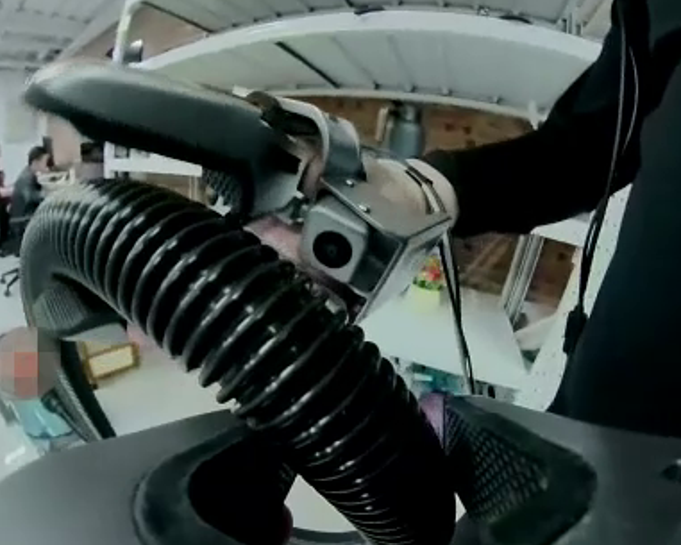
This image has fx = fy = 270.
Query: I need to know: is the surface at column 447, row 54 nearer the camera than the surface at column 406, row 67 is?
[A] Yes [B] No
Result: A
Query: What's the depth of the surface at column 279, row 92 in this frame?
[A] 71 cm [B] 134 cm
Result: B
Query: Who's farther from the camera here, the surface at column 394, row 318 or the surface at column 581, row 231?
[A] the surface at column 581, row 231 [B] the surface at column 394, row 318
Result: B
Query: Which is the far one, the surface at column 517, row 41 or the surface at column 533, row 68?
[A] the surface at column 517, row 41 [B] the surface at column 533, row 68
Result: B
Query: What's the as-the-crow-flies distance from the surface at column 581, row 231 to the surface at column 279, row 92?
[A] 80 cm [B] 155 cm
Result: B
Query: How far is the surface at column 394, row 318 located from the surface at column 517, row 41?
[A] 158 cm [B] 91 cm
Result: B
